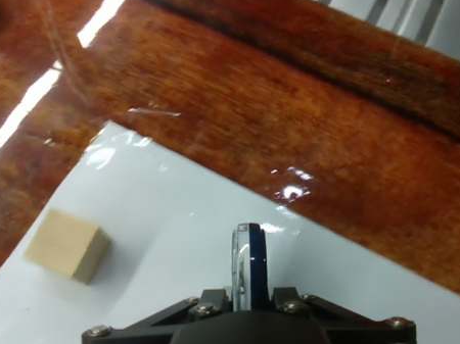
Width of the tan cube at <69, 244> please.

3.8 cm, roughly.

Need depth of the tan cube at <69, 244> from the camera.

It's roughly 24.9 cm from the lens.

